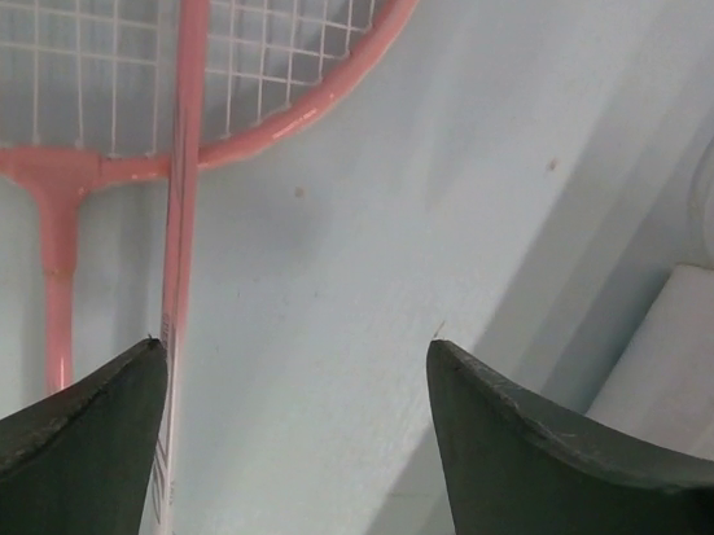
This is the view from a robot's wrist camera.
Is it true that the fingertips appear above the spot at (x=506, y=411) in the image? Yes.
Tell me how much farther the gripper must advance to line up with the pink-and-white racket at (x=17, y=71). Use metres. 0.048m.
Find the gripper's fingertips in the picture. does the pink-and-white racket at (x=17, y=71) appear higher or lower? Higher.
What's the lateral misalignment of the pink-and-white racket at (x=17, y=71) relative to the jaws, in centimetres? Left by 6.8cm.
